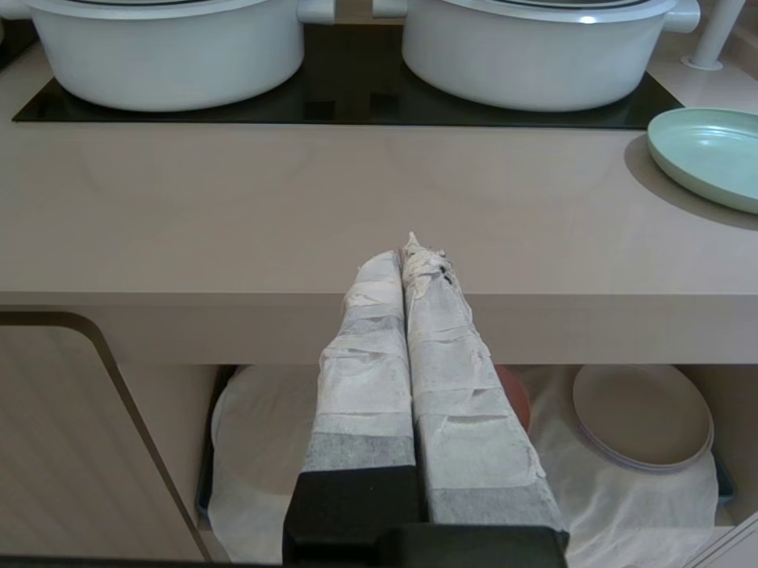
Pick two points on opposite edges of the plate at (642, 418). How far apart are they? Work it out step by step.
Actual size: about 19.5 cm
Endpoints: (578, 418), (710, 418)
Size in the image = 710 - 578 = 132 px
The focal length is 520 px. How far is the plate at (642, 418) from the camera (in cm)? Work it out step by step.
Distance from the camera = focal length * actual size / size in the image = 520 * 19.5 / 132 = 76.8 cm
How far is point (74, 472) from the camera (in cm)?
56.8
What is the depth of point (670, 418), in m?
0.777
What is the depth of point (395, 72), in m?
0.687
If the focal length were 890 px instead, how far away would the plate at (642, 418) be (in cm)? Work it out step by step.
Distance from the camera = focal length * actual size / size in the image = 890 * 19.5 / 132 = 131.5 cm
